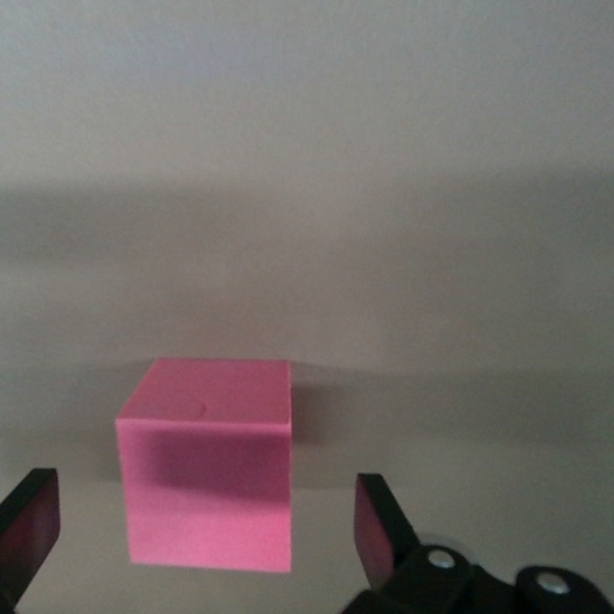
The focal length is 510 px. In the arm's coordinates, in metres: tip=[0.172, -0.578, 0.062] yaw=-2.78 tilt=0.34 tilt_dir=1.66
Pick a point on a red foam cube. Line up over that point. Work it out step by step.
Red foam cube: at (204, 479)
Spot straight below the gripper: (209, 489)
Error right in the image ≈ -0.002 m
Error up in the image ≈ 0.004 m
Image right, in the arm's axes = (cos(yaw), sin(yaw)) = (cos(-2.78), sin(-2.78)) = (-0.935, -0.354)
Image up, in the arm's axes = (-sin(yaw), cos(yaw)) = (0.354, -0.935)
Move = error right · image right + error up · image up = -0.002 · (-0.935, -0.354) + 0.004 · (0.354, -0.935) = (0.003, -0.003) m
Target = tip + move = (0.172, -0.578) + (0.003, -0.003) = (0.175, -0.581) m
Distance to move = √(0.003² + (-0.003)²) = 0.004 m
Lined up to begin with (within 0.02 m)? 0.004 < 0.02, so yes
